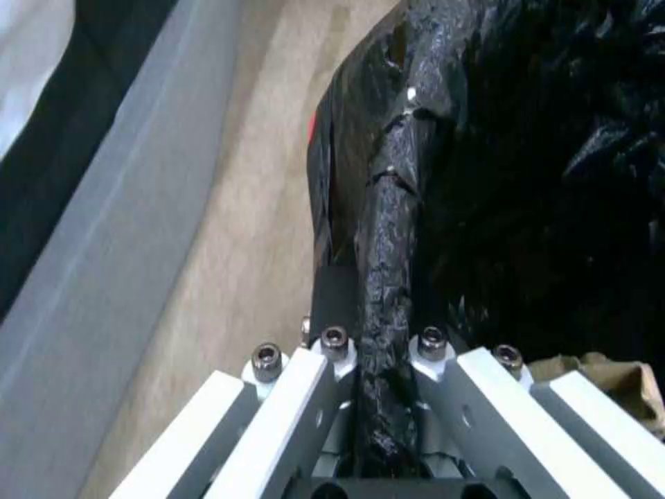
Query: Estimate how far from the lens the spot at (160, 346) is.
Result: The spot at (160, 346) sits about 0.495 meters away.
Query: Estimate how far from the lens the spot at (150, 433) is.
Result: The spot at (150, 433) sits about 0.449 meters away.
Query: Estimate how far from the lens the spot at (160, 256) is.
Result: The spot at (160, 256) sits about 0.487 meters away.
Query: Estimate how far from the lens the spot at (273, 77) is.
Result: The spot at (273, 77) sits about 0.711 meters away.
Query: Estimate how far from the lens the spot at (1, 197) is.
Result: The spot at (1, 197) sits about 0.291 meters away.
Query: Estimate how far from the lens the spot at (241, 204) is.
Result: The spot at (241, 204) sits about 0.586 meters away.
